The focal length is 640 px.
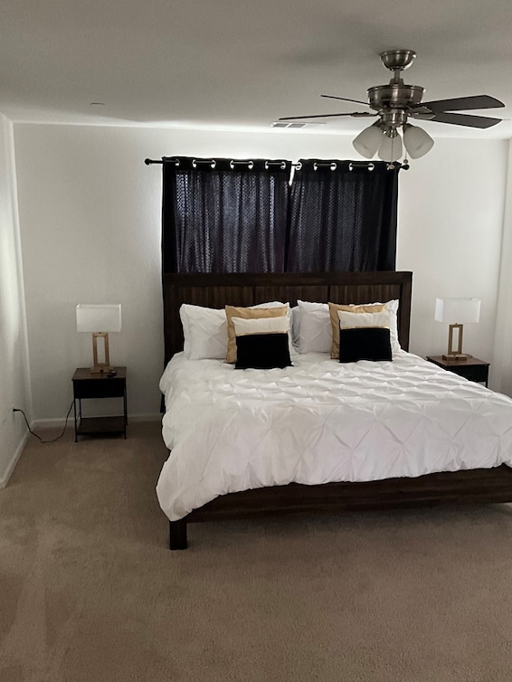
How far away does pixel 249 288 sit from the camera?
5446 mm

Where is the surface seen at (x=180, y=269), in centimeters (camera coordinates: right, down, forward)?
(-63, -60, 540)

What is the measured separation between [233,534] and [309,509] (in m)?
0.45

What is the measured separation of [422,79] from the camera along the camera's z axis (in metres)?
3.52

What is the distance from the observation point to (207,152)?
213 inches

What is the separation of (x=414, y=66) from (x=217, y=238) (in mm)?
2509

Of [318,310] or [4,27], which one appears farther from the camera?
[318,310]

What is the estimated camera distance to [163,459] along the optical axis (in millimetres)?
4714

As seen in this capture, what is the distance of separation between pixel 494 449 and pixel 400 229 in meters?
2.76

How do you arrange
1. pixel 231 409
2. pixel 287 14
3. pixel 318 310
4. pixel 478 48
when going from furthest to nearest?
pixel 318 310, pixel 231 409, pixel 478 48, pixel 287 14

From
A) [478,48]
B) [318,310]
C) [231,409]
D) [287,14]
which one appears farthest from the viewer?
[318,310]

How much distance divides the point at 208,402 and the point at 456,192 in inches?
137

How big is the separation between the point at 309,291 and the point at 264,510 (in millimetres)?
2490

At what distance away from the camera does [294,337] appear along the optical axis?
17.2 ft

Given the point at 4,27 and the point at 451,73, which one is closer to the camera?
the point at 4,27

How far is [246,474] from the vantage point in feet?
11.0

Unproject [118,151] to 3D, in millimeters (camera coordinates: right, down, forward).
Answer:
(-1121, -1539, 5284)

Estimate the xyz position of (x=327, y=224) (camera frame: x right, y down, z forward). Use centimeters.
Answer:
(62, -100, 559)

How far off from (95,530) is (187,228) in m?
2.69

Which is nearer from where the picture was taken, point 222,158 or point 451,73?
point 451,73

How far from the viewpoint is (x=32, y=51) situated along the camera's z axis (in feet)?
9.83

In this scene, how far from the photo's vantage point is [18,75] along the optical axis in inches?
138

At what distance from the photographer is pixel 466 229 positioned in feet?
19.6
